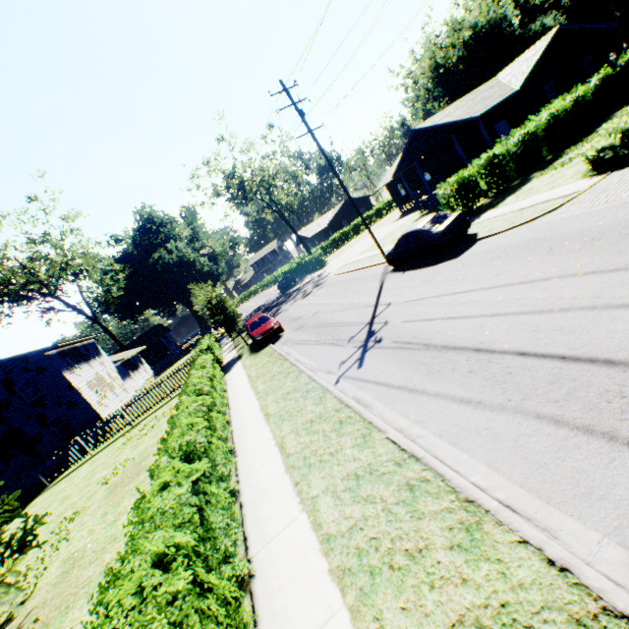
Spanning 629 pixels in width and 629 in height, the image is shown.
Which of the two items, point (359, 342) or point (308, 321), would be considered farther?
point (308, 321)

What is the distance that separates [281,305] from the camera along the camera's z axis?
1296 inches

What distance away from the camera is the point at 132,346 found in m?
52.5

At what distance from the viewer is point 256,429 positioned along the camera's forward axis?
9391mm

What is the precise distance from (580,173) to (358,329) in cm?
1113

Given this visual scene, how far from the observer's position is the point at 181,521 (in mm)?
4406

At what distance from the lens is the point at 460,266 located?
454 inches

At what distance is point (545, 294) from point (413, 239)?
8665 mm

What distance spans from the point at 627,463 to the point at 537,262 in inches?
249

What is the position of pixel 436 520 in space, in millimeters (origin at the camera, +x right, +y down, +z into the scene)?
(1521, 2559, 3908)

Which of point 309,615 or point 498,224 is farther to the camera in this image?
point 498,224

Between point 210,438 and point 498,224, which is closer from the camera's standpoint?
point 210,438

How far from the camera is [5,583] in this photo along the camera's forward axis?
23.9 ft

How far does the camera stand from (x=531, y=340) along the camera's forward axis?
5.89 metres

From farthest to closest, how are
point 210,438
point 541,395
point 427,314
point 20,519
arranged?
point 20,519
point 427,314
point 210,438
point 541,395

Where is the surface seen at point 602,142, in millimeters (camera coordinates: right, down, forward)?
(10161, -6041, 11078)

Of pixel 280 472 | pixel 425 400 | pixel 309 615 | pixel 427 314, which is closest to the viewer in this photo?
pixel 309 615

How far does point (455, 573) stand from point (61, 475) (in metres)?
27.6

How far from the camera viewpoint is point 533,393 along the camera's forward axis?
4.84 m

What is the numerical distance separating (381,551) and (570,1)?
80.2 metres

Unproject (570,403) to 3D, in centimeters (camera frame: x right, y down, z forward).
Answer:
(353, 123, 434)

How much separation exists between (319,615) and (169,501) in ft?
9.07

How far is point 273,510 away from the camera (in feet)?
19.2
